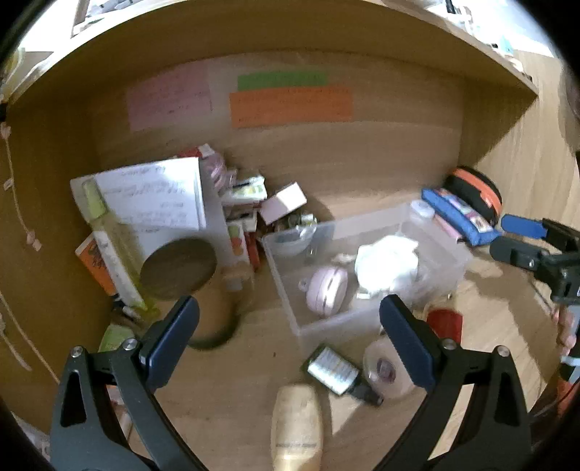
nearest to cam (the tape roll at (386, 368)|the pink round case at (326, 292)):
the tape roll
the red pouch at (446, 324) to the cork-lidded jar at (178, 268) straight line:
33 cm
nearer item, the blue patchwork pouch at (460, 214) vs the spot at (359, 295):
the spot at (359, 295)
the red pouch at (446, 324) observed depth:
22 cm
